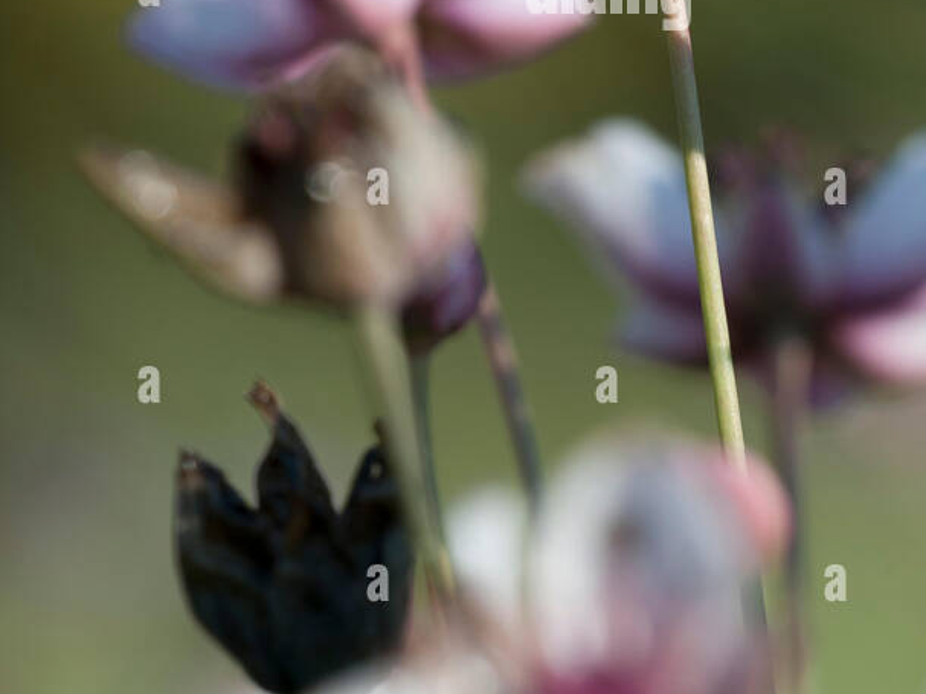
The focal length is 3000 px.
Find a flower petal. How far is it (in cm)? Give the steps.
Pixel: (232, 26)
Endpoints: (124, 23), (336, 26)
Span in pixels = √((336 − 124)² + (26 − 23)²) = 212 px
Actual span ≈ 1.0 cm
Depth = focal length × actual span ÷ span in pixels = 3000 × 1.0 ÷ 212 = 14.2 cm
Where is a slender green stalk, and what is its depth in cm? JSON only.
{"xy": [673, 32], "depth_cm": 14.1}
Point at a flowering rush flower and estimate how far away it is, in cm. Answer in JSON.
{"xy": [797, 250], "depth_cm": 16.4}
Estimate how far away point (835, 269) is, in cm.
16.2
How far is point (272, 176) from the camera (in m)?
0.121
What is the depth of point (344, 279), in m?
0.120
